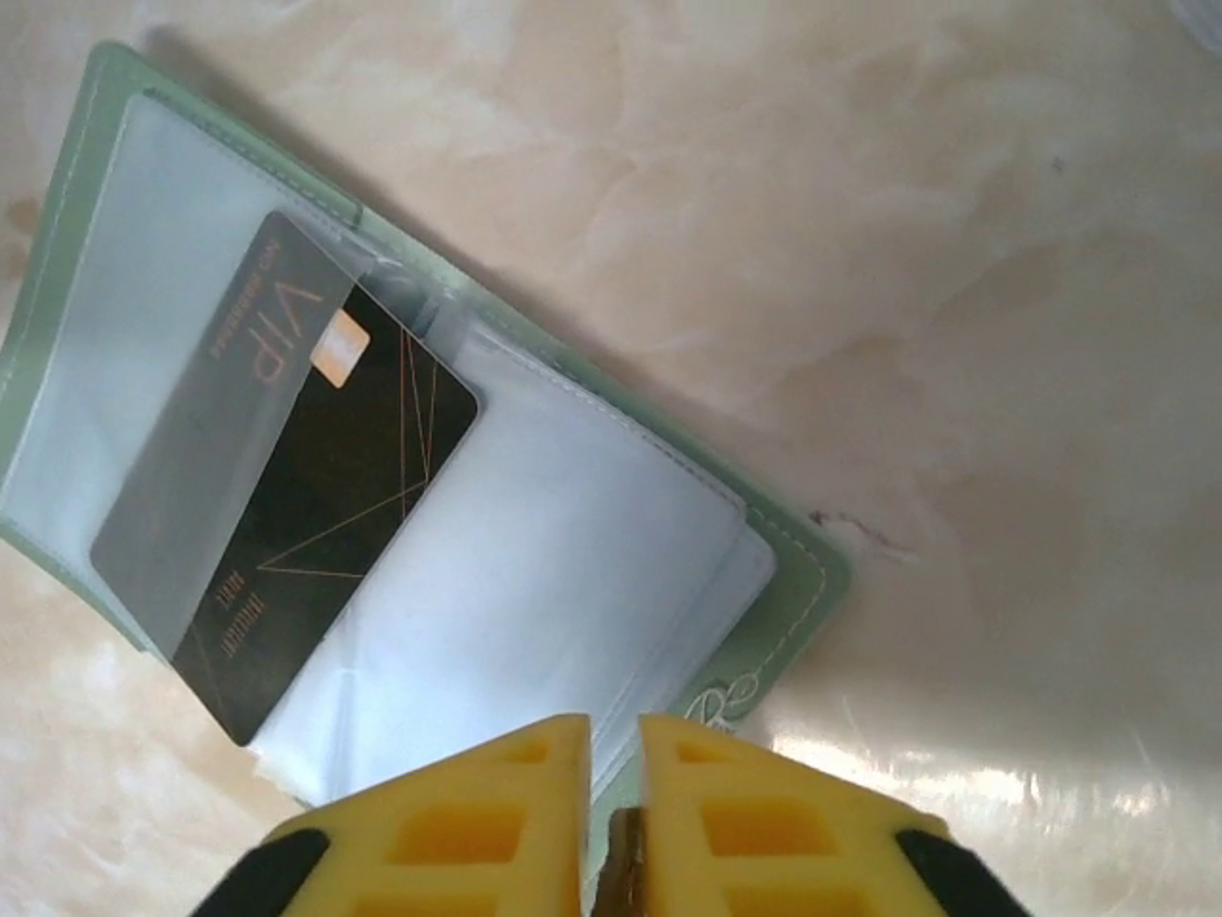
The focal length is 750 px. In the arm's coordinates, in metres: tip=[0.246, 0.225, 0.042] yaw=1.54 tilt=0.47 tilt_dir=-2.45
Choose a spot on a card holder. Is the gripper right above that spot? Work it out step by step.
Card holder: pixel (575, 554)
Spot straight below the gripper: (678, 660)
Error right in the image ≈ -0.017 m
Error up in the image ≈ 0.017 m
Image right, in the arm's axes = (cos(yaw), sin(yaw)) = (cos(1.54), sin(1.54)) = (0.031, 1.000)
Image up, in the arm's axes = (-sin(yaw), cos(yaw)) = (-1.000, 0.031)
Move = error right · image right + error up · image up = -0.017 · (0.031, 1.000) + 0.017 · (-1.000, 0.031) = (-0.018, -0.016) m
Target = tip + move = (0.246, 0.225) + (-0.018, -0.016) = (0.228, 0.209) m
Length of the move = √((-0.018)² + (-0.016)²) = 0.024 m
Lined up (within 0.02 m)? 0.024 ≥ 0.02, so no
